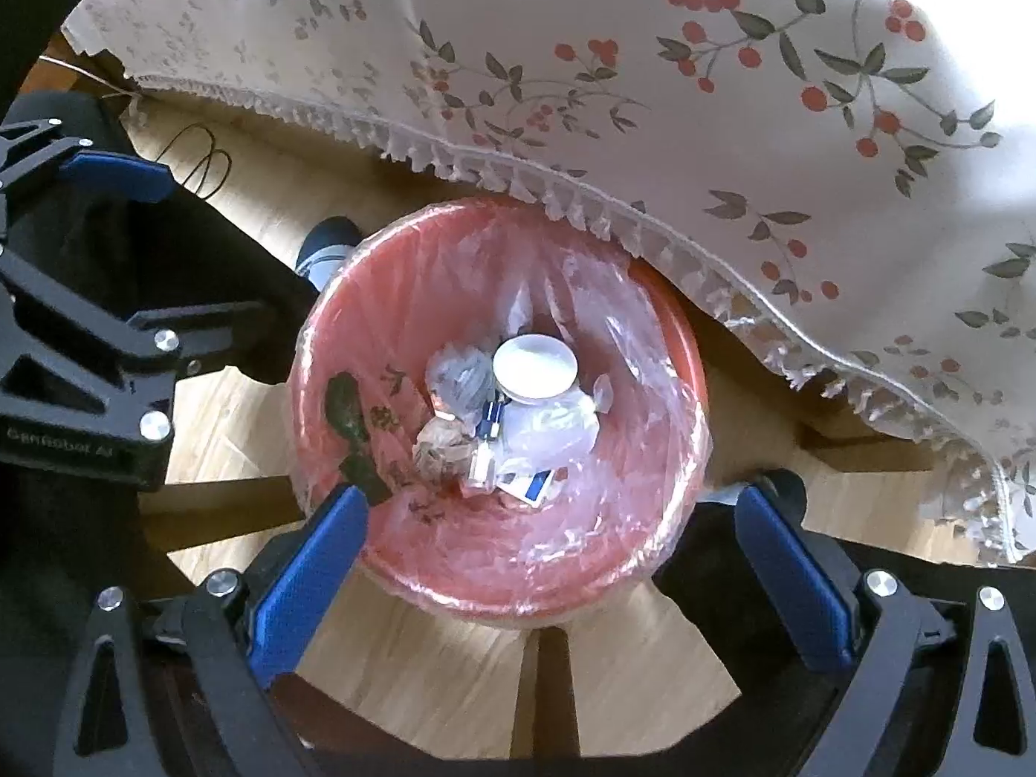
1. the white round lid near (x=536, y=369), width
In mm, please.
87 mm
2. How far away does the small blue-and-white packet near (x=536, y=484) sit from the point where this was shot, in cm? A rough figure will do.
51 cm
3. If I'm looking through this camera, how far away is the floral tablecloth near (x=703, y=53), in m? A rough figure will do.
0.13 m
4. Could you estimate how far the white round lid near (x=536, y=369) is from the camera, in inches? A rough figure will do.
19 in
